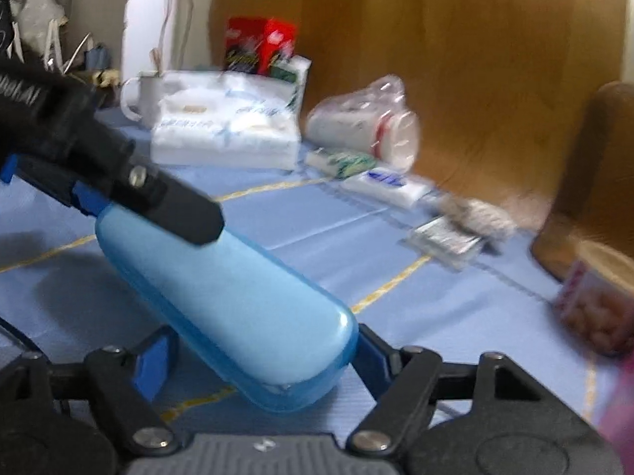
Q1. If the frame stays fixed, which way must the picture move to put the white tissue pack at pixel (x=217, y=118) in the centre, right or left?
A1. right

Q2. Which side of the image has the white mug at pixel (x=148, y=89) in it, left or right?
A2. left

